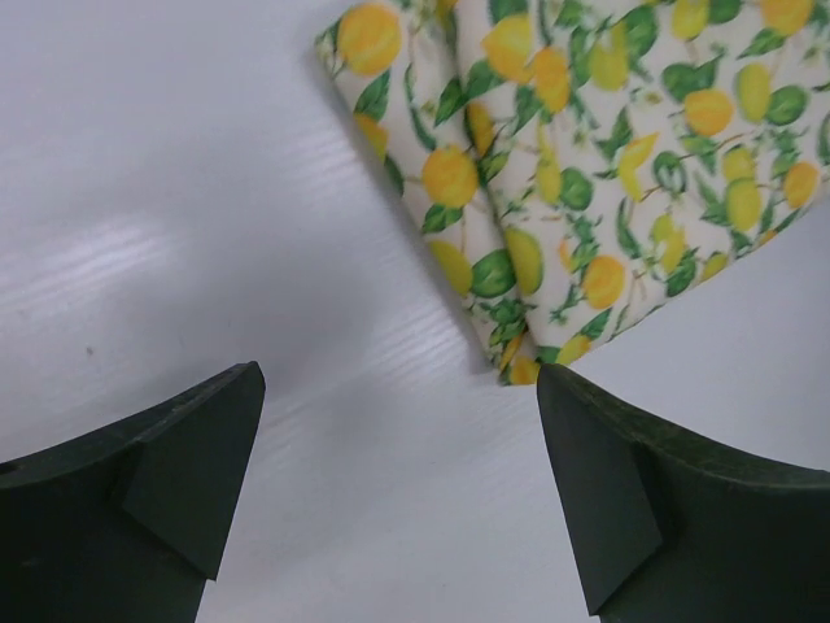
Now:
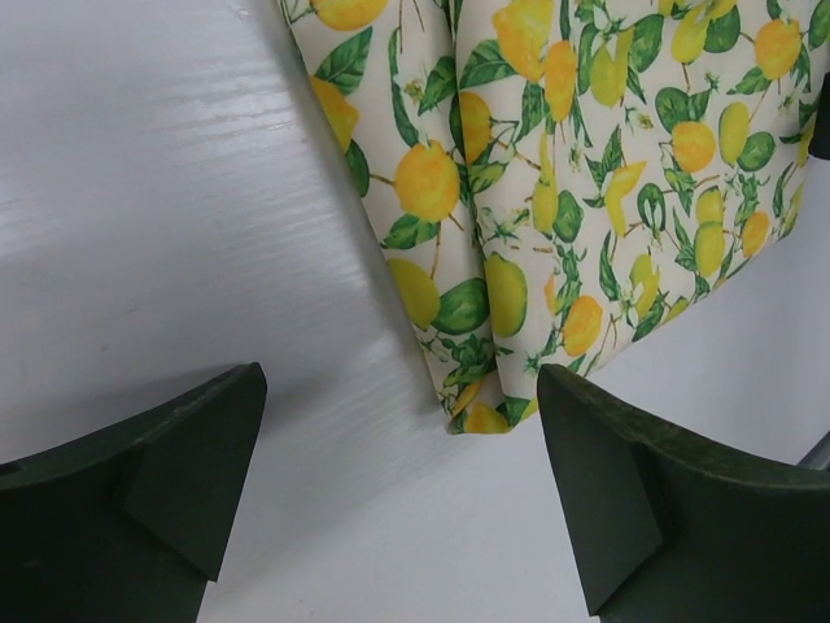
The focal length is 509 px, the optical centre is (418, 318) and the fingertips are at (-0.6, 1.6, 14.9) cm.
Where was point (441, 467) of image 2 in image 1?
[501, 419]
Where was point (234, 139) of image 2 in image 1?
[304, 167]
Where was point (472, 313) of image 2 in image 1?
[501, 278]
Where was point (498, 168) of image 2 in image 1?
[502, 157]
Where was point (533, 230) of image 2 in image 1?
[540, 203]
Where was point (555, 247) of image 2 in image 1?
[564, 215]
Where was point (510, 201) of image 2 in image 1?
[515, 182]
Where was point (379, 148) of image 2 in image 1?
[407, 157]
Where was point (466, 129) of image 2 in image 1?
[475, 131]
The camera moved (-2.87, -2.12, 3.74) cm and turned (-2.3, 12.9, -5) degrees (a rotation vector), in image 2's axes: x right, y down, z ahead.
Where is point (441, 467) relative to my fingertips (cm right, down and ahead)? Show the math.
Same point in image 1: (501, 419)
Lens distortion: small
Without the rotation = (501, 419) rotated by (2.3, -12.9, 5) degrees = (378, 399)
Shift in y = 399 − 467 = -68 px
Pixels from centre = 399 − 318 = 81 px
Depth = (focal length × move down − pixels from centre × move ahead) / shift = (509 × (-2.12) − 81 × 3.74) / (-68) = (-1079.08 − 302.94) / (-68) = -1382.02 / (-68) = 20.3 cm
Right of the camera = (x − centre x) × depth / focal length = (441 − 418) × 20.3 / 509 = 0.9 cm
Down from the camera = (y − centre y) × depth / focal length = (467 − 318) × 20.3 / 509 = 5.9 cm
From the fingertips = (right, down, depth) − fingertips = (0.9, 5.9, 20.3) − (-0.6, 1.6, 14.9) = (1.5, 4.3, 5.4) cm
Between the fingers? no
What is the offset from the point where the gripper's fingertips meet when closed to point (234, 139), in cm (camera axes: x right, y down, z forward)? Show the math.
Same point in image 1: (304, 167)
Lens distortion: small
Without the rotation = (304, 167) rotated by (2.3, -12.9, 5) degrees = (189, 116)
Shift in x = 189 − 234 = -45 px
Pixels from centre = 189 − 418 = -229 px
Depth = (focal length × move right − pixels from centre × move ahead) / shift = (509 × (-2.87) − (-229) × 3.74) / (-45) = (-1460.83 − (-856.46)) / (-45) = -604.37 / (-45) = 13.4 cm
Right of the camera = (x − centre x) × depth / focal length = (234 − 418) × 13.4 / 509 = -4.8 cm
Down from the camera = (y − centre y) × depth / focal length = (139 − 318) × 13.4 / 509 = -4.7 cm
From the fingertips = (right, down, depth) − fingertips = (-4.8, -4.7, 13.4) − (-0.6, 1.6, 14.9) = (-4.2, -6.3, -1.5) cm
Between the fingers? no
